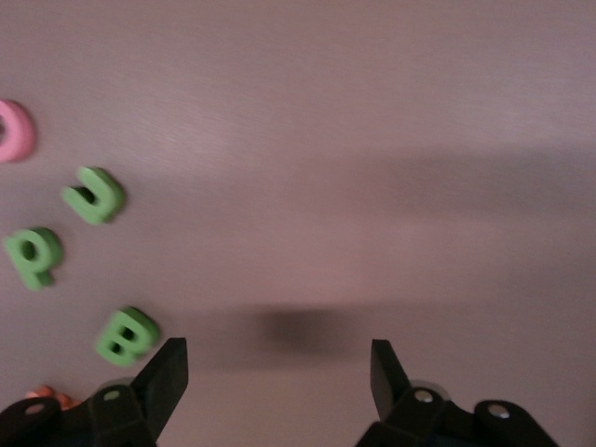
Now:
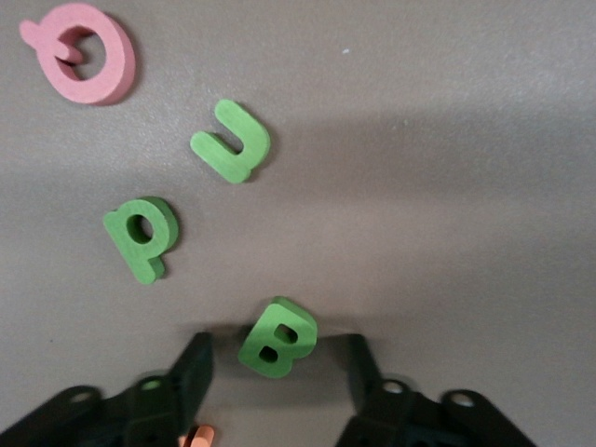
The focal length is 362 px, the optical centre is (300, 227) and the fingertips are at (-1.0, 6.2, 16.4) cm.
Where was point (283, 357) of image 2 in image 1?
[127, 351]
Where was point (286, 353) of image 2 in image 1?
[129, 348]
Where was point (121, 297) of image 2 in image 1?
[14, 299]
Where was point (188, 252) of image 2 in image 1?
[67, 269]
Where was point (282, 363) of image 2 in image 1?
[126, 355]
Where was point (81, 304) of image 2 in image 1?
out of view
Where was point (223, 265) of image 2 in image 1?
[92, 280]
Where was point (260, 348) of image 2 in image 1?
[109, 343]
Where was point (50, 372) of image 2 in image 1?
out of view
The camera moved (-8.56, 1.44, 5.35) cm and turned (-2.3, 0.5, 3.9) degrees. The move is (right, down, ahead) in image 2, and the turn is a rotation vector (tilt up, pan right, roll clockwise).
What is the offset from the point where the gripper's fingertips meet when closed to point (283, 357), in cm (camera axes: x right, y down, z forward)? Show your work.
In image 1: (127, 351)
Lens distortion: small
Without the rotation = (127, 351) rotated by (2.3, -0.5, -3.9) degrees = (134, 347)
Parallax in x = 134 − 283 = -149 px
Pixels from centre = 134 − 300 = -166 px
Depth = (focal length × move right − pixels from centre × move ahead) ÷ parallax = (362 × (-8.56) − (-166) × 5.35) ÷ (-149) = (-3098.72 − (-888.1)) ÷ (-149) = -2210.62 ÷ (-149) = 14.8 cm
Right of the camera = (x − centre x) × depth ÷ focal length = (283 − 300) × 14.8 ÷ 362 = -0.7 cm
Down from the camera = (y − centre y) × depth ÷ focal length = (357 − 227) × 14.8 ÷ 362 = 5.3 cm
Offset = (right, down, depth) − fingertips = (-0.7, 5.3, 14.8) − (-1.0, 6.2, 16.4) = (0.3, -0.9, -1.6) cm
Would the fingertips close on that exact spot? yes
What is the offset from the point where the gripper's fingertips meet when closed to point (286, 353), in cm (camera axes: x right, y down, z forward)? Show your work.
In image 1: (129, 348)
Lens distortion: small
Without the rotation = (129, 348) rotated by (2.3, -0.5, -3.9) degrees = (135, 344)
Parallax in x = 135 − 286 = -151 px
Pixels from centre = 135 − 300 = -165 px
Depth = (focal length × move right − pixels from centre × move ahead) ÷ parallax = (362 × (-8.56) − (-165) × 5.35) ÷ (-151) = (-3098.72 − (-882.75)) ÷ (-151) = -2215.97 ÷ (-151) = 14.7 cm
Right of the camera = (x − centre x) × depth ÷ focal length = (286 − 300) × 14.7 ÷ 362 = -0.6 cm
Down from the camera = (y − centre y) × depth ÷ focal length = (353 − 227) × 14.7 ÷ 362 = 5.1 cm
Offset = (right, down, depth) − fingertips = (-0.6, 5.1, 14.7) − (-1.0, 6.2, 16.4) = (0.4, -1.1, -1.7) cm
Would the fingertips close on that exact spot? maybe
